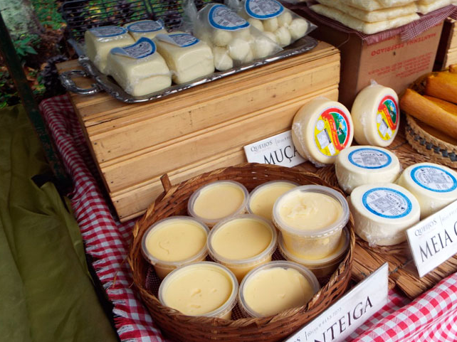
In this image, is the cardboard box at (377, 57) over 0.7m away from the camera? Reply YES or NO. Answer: YES.
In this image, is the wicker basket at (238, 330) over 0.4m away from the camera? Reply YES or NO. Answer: YES.
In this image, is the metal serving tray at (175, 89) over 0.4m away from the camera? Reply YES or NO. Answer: YES.
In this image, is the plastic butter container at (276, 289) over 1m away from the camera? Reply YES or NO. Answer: NO.
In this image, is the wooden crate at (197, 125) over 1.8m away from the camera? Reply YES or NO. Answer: NO.
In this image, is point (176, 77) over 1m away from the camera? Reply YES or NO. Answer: NO.
